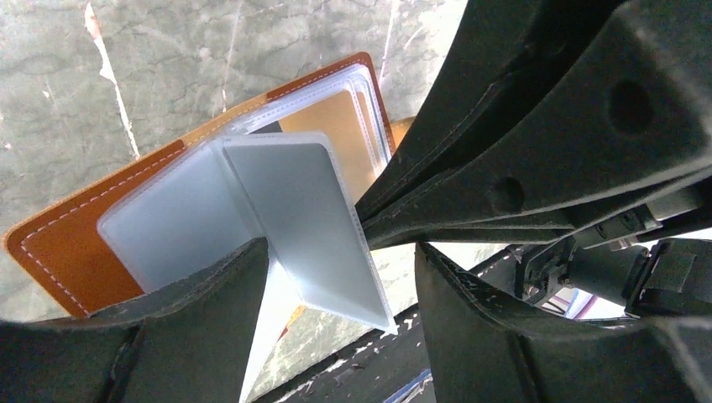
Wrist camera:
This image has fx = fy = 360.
**Question:** Between the point at (175, 289) and the pale grey card at (302, 210), which is at greater depth?
**Answer:** The pale grey card at (302, 210).

**Question:** Camera distance of the point at (132, 92)?
**Answer:** Roughly 12.8 cm.

**Question:** which is nearer, the point at (587, 17) or the point at (249, 209)
**Answer:** The point at (587, 17).

**Question:** What's the z-distance of the point at (328, 64) from the camera?
**Answer:** Roughly 17.1 cm.

**Question:** How far away from the viewer does the point at (199, 344) sit?
**Answer:** Roughly 8.4 cm.

**Question:** From the camera's point of view, is the point at (488, 350) more than 15 cm away?
**Answer:** No.

**Question:** Kindly provide the distance between the point at (249, 209) and the point at (328, 64).
**Answer:** Roughly 7.9 cm.

